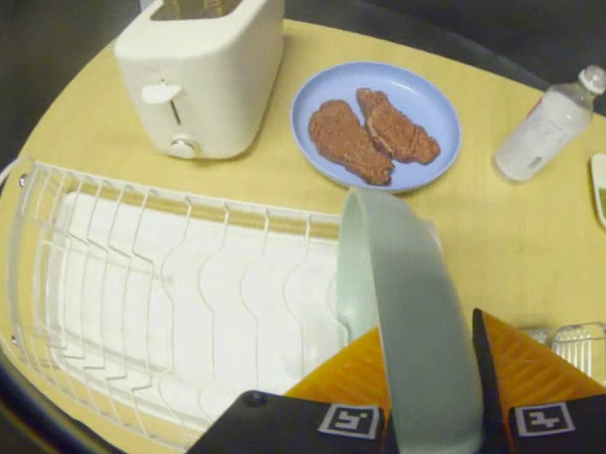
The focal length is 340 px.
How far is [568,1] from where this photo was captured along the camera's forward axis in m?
0.314

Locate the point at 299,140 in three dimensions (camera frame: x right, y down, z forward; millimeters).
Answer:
(-7, -108, 373)

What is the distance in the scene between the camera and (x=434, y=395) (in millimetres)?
76

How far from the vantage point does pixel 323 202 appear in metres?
0.367

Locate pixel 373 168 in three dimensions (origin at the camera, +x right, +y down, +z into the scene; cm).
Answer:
(7.5, -7.3, 35.9)

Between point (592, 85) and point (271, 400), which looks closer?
point (271, 400)

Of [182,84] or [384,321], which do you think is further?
[182,84]

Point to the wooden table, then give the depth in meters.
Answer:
(526, 245), 0.335 meters

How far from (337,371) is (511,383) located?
5.5 cm

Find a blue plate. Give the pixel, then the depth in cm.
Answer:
(377, 125), 37.8 cm

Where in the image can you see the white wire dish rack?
(161, 286)

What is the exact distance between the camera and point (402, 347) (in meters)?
0.086

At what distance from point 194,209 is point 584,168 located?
532mm

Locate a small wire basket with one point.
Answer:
(583, 346)

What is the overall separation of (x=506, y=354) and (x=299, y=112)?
1.226ft

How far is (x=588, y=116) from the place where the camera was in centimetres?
23.5

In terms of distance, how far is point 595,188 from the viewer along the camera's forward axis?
0.340 metres

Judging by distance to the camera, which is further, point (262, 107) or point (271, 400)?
point (262, 107)

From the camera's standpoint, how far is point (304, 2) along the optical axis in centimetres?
54.5

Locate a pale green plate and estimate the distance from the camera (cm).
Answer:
(411,308), 9.4 cm

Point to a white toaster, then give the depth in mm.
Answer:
(202, 68), 250 mm

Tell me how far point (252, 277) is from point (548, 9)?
645 millimetres

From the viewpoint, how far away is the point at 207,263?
0.336 metres
